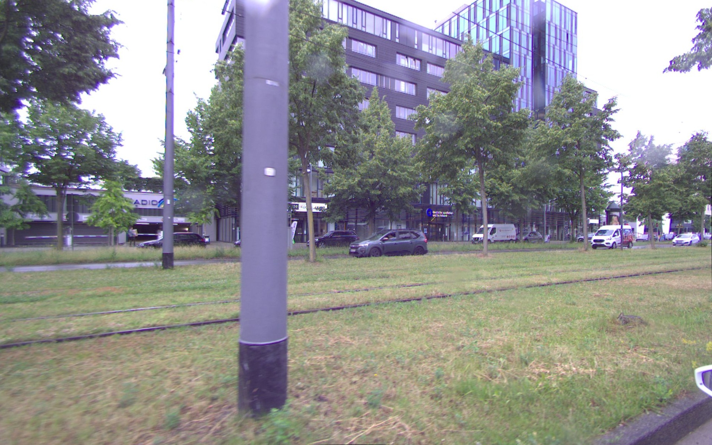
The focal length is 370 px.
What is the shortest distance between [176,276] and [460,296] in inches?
314

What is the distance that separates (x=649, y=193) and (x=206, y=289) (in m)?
34.4

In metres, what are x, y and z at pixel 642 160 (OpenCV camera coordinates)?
(23.79, -5.19, 30.67)

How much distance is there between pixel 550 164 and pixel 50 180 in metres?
29.4

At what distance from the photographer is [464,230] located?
59.3m

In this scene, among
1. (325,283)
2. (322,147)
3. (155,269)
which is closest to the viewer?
(325,283)

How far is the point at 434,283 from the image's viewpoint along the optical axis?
9.29 meters

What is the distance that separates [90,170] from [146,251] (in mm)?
5468

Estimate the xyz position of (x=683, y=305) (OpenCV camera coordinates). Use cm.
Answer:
(562, 133, 631)

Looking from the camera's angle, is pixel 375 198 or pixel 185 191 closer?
pixel 185 191

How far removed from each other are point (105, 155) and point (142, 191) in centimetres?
2403

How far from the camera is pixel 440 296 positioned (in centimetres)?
749

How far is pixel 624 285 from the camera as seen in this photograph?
8955 mm

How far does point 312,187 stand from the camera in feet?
148

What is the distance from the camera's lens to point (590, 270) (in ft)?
39.7

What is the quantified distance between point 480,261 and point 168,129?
12.7m

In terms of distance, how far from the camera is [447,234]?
173 feet

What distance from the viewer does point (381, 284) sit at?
29.8 ft

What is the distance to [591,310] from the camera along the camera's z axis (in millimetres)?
6282

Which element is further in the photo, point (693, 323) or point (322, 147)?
point (322, 147)

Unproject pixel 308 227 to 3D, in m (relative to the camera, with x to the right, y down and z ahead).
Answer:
(-2.01, 0.10, 14.56)

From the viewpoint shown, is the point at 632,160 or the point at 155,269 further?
the point at 632,160

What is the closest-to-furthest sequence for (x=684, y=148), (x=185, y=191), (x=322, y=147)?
(x=322, y=147) < (x=185, y=191) < (x=684, y=148)
